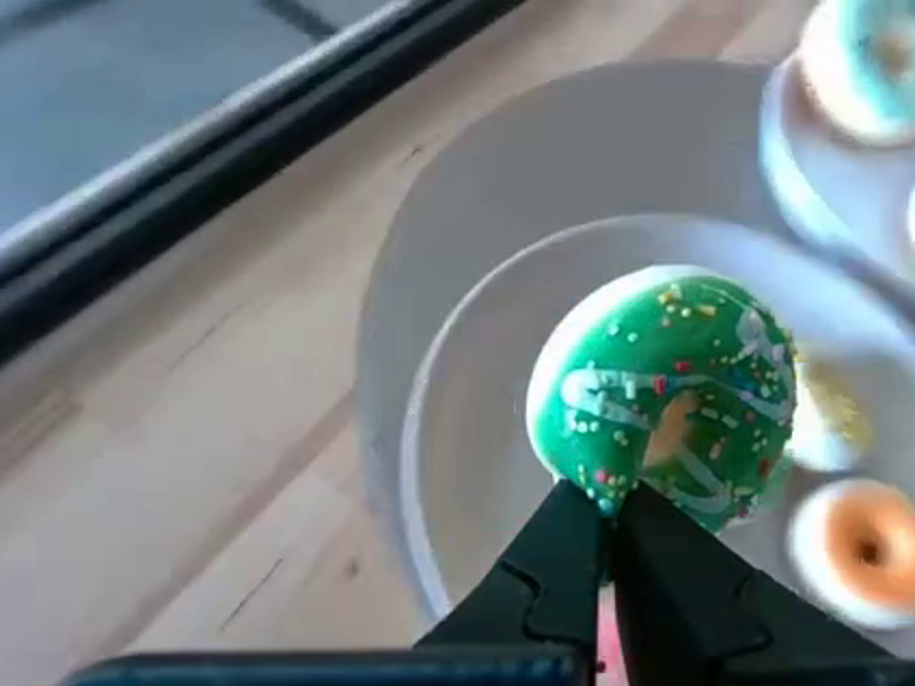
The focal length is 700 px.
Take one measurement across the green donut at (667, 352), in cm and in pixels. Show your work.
True size: about 4.1 cm
Edge pixels: (535, 374), (791, 411)
Size in the image = sqrt((791 - 535)^2 + (411 - 374)^2) = 259 px
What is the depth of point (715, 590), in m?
0.07
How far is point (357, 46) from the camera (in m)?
0.31
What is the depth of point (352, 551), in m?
0.21
